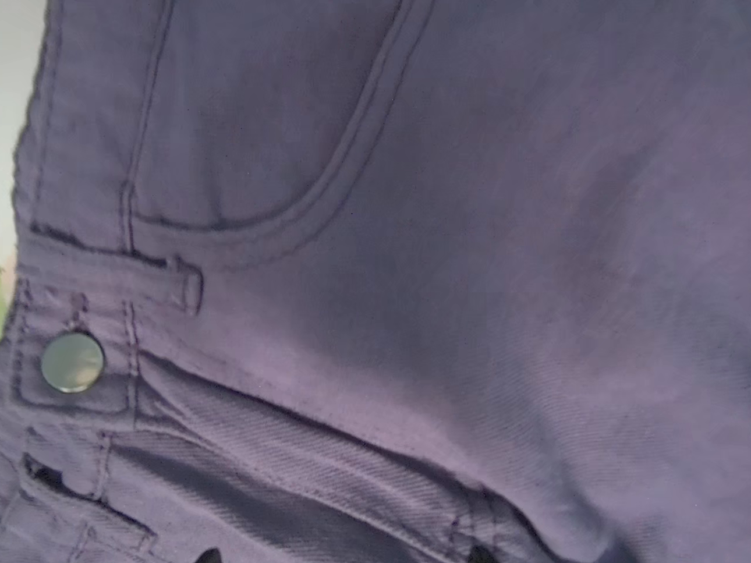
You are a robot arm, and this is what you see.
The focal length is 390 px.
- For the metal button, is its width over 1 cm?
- Yes
